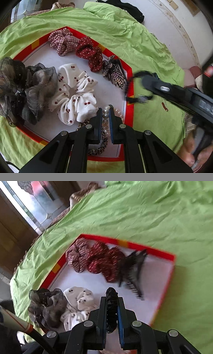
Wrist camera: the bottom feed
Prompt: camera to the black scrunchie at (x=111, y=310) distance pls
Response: The camera depth at the black scrunchie at (x=111, y=310) is 10.5cm.

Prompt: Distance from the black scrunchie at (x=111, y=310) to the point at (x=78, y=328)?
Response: distance from the point at (x=78, y=328) to the black scrunchie at (x=111, y=310) is roughly 4.4cm

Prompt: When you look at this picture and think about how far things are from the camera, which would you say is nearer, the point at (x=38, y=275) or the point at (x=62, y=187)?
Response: Between the point at (x=38, y=275) and the point at (x=62, y=187), the one that comes first in depth is the point at (x=38, y=275).

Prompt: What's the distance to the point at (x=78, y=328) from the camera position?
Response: From where the picture was taken, the point at (x=78, y=328) is about 6.8cm away.

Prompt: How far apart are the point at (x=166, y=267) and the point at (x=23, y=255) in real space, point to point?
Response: As the crow flies, the point at (x=166, y=267) to the point at (x=23, y=255) is 101.9cm.

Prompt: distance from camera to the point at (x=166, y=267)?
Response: The camera sees the point at (x=166, y=267) at a depth of 21.9cm.

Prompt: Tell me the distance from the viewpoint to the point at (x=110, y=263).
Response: The camera is separated from the point at (x=110, y=263) by 24.0cm.

